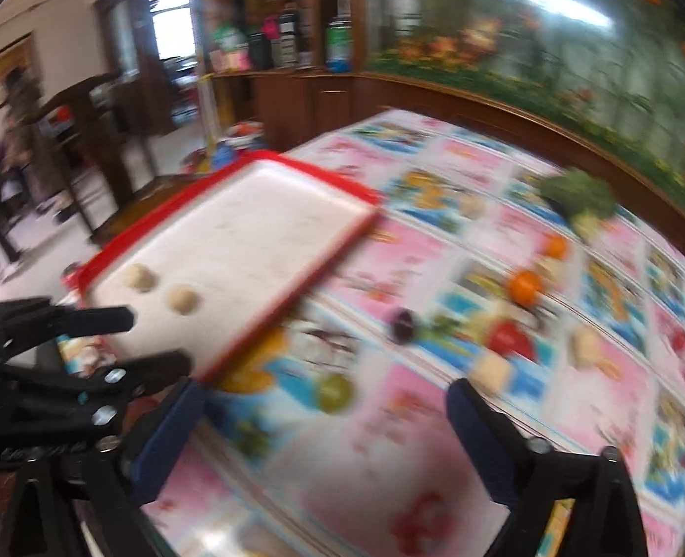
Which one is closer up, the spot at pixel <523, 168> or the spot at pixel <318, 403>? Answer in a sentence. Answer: The spot at pixel <318, 403> is nearer.
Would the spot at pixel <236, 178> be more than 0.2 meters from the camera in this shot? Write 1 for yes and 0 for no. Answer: 1
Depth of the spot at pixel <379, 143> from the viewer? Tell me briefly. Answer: Estimated at 0.482 meters.
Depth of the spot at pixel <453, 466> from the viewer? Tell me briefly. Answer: Maybe 0.162 meters.
